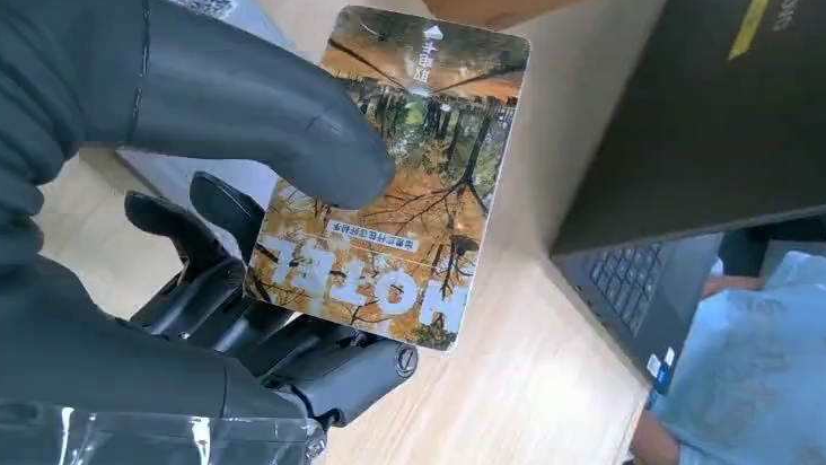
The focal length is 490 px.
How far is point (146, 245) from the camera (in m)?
0.202
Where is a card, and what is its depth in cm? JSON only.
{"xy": [371, 266], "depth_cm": 12.1}
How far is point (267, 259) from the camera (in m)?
0.127
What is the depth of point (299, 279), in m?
0.124
